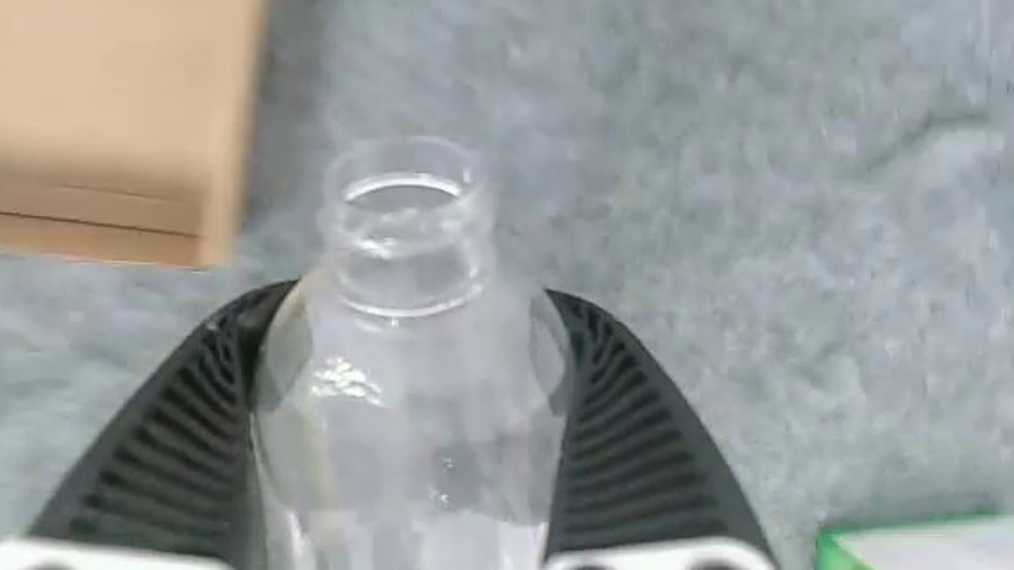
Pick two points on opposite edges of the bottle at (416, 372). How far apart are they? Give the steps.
True size ≈ 4.4 cm
Opposite edges: (256, 372), (569, 372)
Size in pixels = 569 - 256 = 313 px
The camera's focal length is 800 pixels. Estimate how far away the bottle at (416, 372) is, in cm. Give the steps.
Distance from the camera = focal length * true size / size in pixels = 800 * 4.4 / 313 = 11.2 cm
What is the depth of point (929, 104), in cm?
31.3
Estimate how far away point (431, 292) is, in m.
0.12
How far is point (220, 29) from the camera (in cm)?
27.3
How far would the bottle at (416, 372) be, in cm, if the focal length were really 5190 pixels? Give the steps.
Distance from the camera = focal length * true size / size in pixels = 5190 * 4.4 / 313 = 73.0 cm
